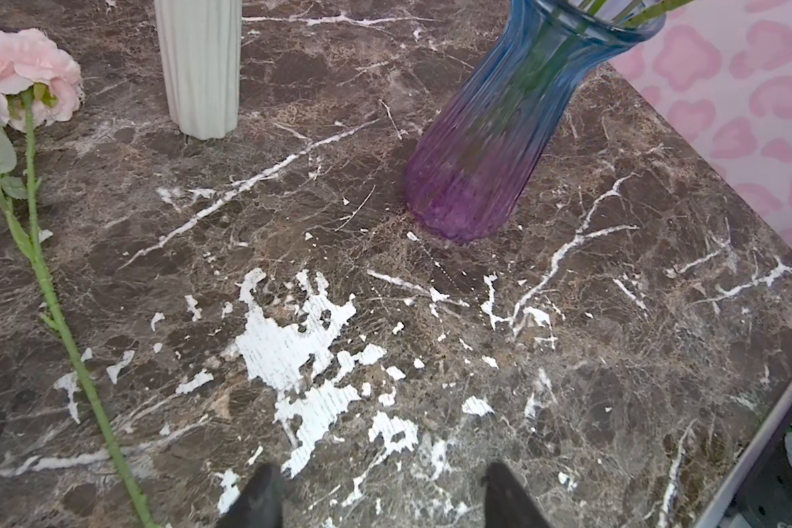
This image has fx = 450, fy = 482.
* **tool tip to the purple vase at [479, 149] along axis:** 10.5 inches
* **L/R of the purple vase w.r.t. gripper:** right
